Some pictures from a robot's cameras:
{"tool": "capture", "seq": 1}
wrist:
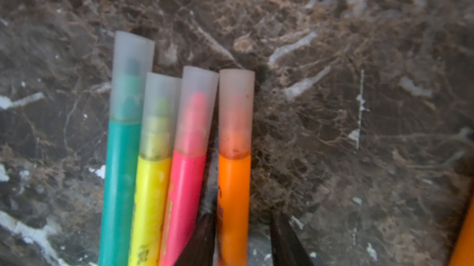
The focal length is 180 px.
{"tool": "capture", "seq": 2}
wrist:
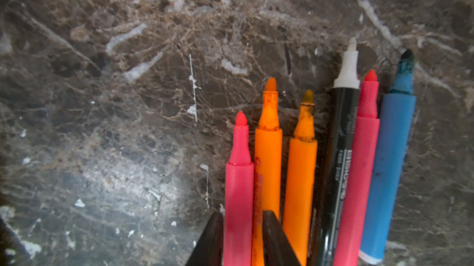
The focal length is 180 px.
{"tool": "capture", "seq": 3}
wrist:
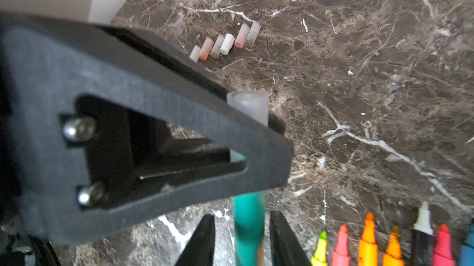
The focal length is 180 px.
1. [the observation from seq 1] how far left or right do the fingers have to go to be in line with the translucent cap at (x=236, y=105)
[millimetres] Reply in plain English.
About 3 millimetres left.
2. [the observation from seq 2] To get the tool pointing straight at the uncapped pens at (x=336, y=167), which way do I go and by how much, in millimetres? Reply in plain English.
51 millimetres right and 19 millimetres up, then it's aligned.
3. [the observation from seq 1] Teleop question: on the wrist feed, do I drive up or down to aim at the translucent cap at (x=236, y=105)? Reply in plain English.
Shift up, then it points at the translucent cap at (x=236, y=105).
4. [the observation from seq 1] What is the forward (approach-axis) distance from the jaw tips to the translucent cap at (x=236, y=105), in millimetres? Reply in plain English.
Estimated 8 millimetres.
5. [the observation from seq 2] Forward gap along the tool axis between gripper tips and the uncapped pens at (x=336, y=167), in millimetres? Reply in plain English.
Roughly 18 millimetres.
